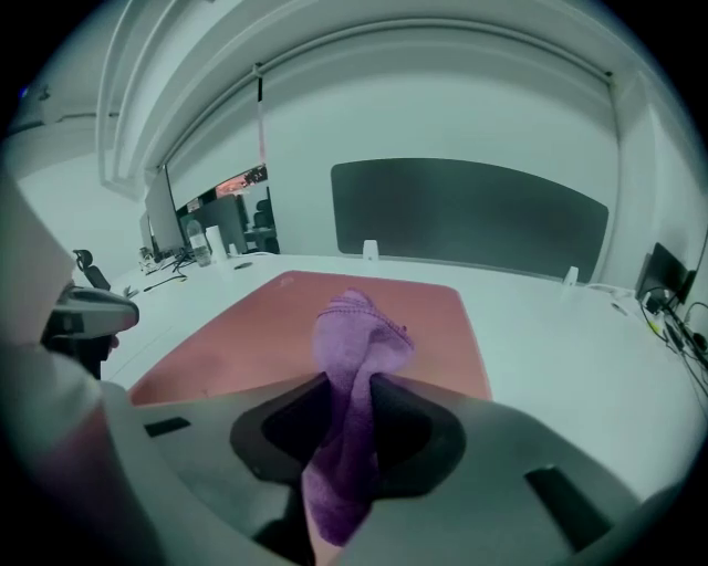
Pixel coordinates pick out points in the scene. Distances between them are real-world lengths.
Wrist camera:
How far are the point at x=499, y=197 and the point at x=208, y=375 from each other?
59.4 cm
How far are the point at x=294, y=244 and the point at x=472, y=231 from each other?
78.2 cm
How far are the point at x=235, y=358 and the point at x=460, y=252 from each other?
48.3 cm
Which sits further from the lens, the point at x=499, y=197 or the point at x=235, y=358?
the point at x=499, y=197
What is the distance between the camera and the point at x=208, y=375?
14.7 cm
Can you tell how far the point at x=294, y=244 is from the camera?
83.9 cm
